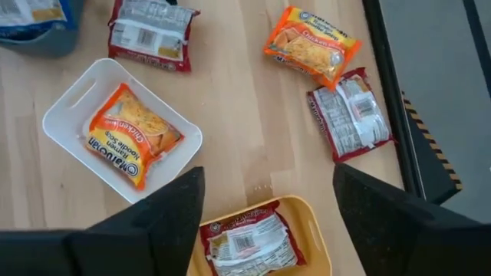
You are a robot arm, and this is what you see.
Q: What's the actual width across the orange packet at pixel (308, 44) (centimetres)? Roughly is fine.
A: 14 cm
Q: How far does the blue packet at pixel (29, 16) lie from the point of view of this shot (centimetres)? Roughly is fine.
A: 35 cm
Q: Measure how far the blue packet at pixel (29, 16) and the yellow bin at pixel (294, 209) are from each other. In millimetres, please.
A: 487 mm
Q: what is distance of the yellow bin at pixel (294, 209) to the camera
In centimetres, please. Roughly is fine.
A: 41 cm
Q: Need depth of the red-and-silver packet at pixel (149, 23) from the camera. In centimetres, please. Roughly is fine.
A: 41 cm
